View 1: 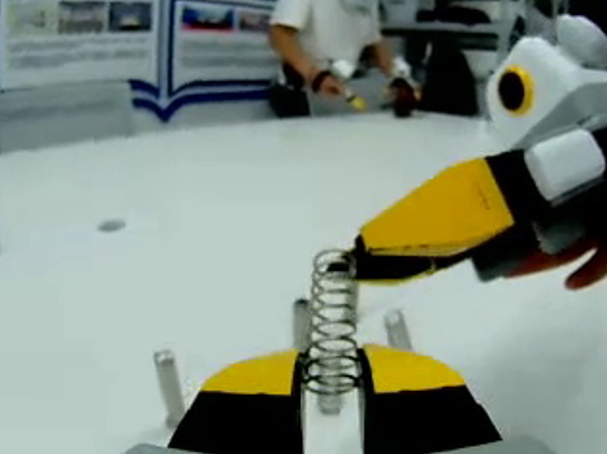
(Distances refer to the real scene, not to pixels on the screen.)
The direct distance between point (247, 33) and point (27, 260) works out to 95 in.
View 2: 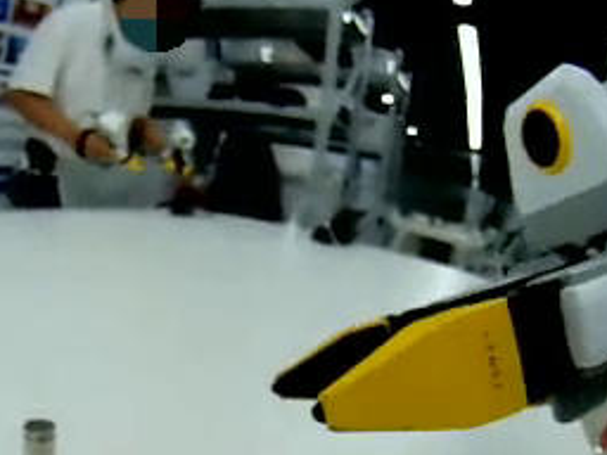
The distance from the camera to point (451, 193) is 215 in.
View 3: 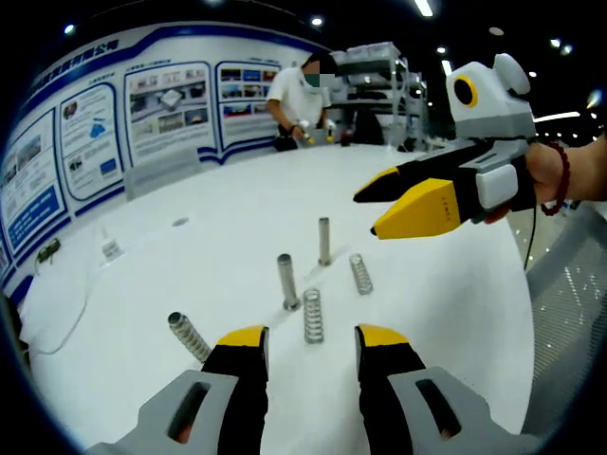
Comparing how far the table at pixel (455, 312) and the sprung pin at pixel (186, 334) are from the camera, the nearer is the sprung pin.
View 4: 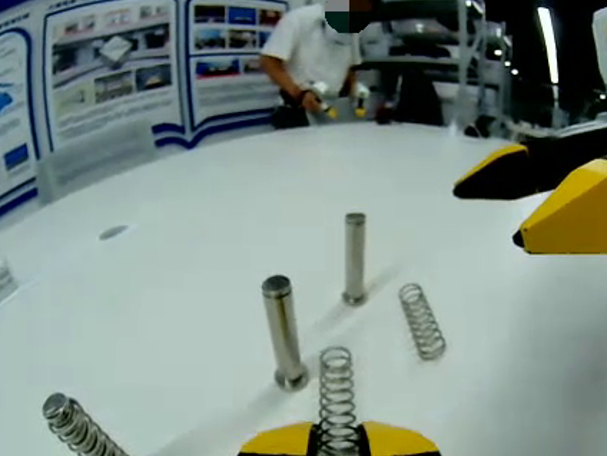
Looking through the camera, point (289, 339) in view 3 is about 6 in away.
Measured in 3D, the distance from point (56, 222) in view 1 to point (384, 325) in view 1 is 17 in.
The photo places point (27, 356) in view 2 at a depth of 12 in.
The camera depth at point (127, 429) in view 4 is 4 in.
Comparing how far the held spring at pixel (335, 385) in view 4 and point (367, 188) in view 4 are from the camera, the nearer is the held spring at pixel (335, 385) in view 4.
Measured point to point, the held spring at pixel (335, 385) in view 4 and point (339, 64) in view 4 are 61 in apart.
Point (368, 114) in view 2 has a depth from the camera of 141 in.
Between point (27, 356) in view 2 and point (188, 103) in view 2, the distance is 90 in.
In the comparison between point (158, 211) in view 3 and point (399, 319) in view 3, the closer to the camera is point (399, 319) in view 3.
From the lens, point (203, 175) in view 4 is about 22 in away.
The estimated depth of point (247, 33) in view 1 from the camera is 96 in.
